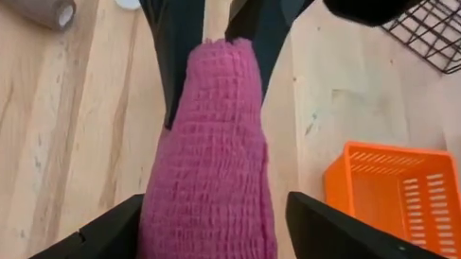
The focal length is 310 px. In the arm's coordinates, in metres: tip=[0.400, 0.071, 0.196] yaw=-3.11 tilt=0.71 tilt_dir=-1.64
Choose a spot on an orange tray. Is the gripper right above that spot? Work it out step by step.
Orange tray: pixel (390, 184)
Going straight down, the gripper lands at: (215, 205)
Gap right in the picture ≈ 0.231 m
Gap up in the picture ≈ 0.064 m
Picture right, in the arm's axes = (cos(yaw), sin(yaw)) = (cos(-3.11), sin(-3.11)) = (-1.000, -0.032)
Picture up, in the arm's axes = (-sin(yaw), cos(yaw)) = (0.032, -1.000)
Move = gap right × picture right + gap up × picture up = 0.231 × (-1.000, -0.032) + 0.064 × (0.032, -1.000) = (-0.229, -0.071) m
Target = tip + move = (0.400, 0.071) + (-0.229, -0.071) = (0.171, 0.000) m
Distance to move = √((-0.229)² + (-0.071)²) = 0.240 m
Lined up (within 0.02 m)? 0.240 ≥ 0.02, so no
